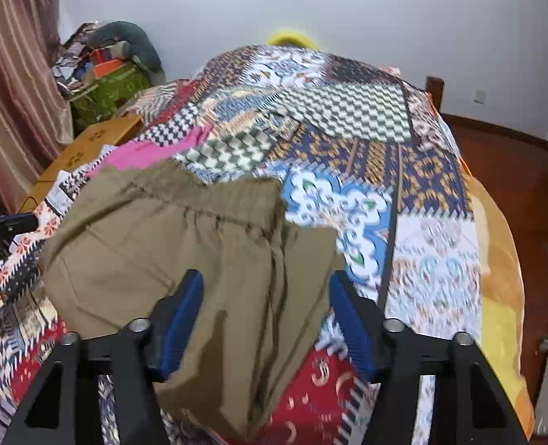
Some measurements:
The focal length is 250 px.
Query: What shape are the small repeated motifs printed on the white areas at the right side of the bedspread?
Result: Diamond-like, pointed shapes
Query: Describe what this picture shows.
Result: Two black gripper jaws reach over a bed with a colorful patchwork-patterned cover, on which an olive-khaki garment lies, with a filled green container in the background.
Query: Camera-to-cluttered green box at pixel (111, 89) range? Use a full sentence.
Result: From the lens, the cluttered green box at pixel (111, 89) is about 1166 mm away.
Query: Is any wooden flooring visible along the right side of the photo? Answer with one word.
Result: Yes
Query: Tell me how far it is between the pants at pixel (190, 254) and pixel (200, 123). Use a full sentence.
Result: The vector from the pants at pixel (190, 254) to pixel (200, 123) has a length of 394 mm.
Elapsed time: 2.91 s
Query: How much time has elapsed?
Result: The elapsed time is 2.91 s.
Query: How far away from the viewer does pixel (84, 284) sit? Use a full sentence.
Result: The estimated depth of pixel (84, 284) from the camera is 156 mm.
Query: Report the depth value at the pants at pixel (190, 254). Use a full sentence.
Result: The image puts the pants at pixel (190, 254) at a depth of 184 mm.
